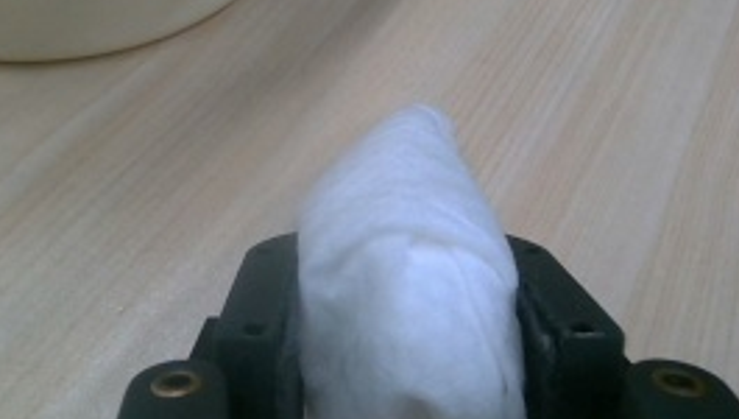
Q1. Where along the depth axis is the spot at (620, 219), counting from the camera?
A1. 14.1cm

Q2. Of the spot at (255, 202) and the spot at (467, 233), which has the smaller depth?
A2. the spot at (467, 233)

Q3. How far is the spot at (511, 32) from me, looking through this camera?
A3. 17.4cm

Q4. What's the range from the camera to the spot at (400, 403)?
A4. 7.7cm

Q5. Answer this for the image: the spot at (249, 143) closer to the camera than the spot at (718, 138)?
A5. yes

